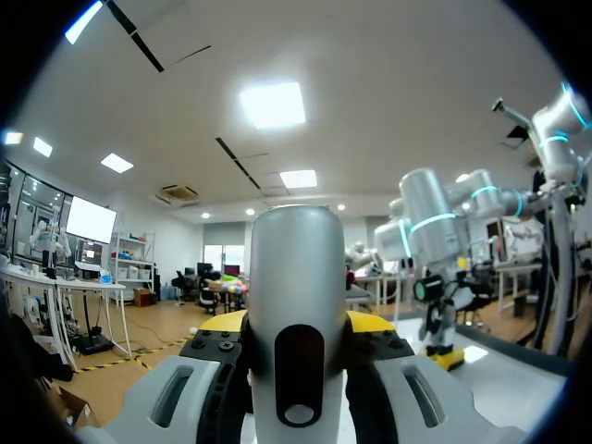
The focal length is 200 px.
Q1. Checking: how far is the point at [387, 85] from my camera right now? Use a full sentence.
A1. The camera sees the point at [387, 85] at a depth of 1441 millimeters.

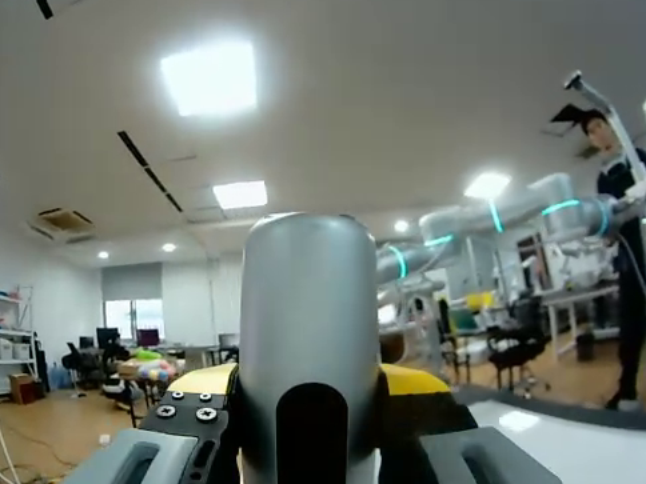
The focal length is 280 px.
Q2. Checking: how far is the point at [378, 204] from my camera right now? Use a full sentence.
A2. The camera sees the point at [378, 204] at a depth of 4168 millimeters.

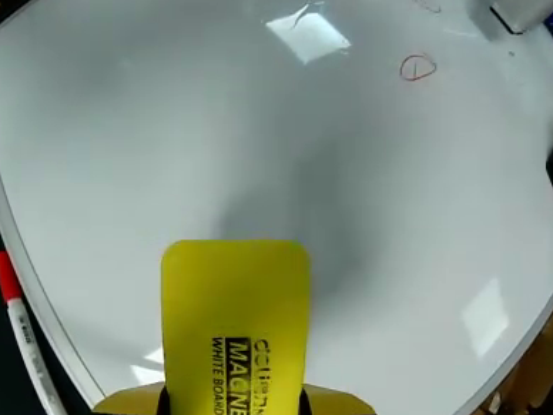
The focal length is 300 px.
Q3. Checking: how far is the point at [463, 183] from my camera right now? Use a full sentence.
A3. The camera sees the point at [463, 183] at a depth of 206 millimeters.

